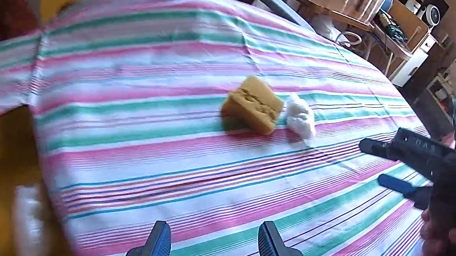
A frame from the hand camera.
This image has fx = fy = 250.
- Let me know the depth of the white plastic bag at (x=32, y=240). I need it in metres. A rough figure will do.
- 0.14 metres
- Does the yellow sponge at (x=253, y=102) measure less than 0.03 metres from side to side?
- no
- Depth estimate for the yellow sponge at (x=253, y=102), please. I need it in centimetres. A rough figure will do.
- 30 centimetres
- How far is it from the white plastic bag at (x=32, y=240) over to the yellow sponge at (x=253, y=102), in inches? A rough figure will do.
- 11 inches
